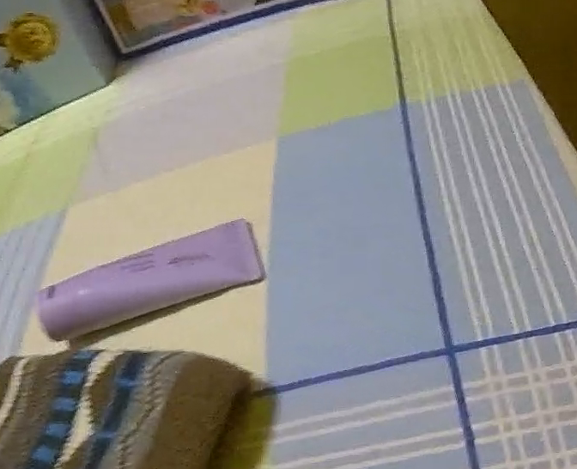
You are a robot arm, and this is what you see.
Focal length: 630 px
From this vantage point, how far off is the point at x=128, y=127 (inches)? 18.0 inches
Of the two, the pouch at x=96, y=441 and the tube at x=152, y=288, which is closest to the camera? The pouch
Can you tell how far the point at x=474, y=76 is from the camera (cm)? 36.6 centimetres
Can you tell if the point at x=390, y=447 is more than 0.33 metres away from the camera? Nope
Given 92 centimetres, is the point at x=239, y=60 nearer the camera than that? Yep
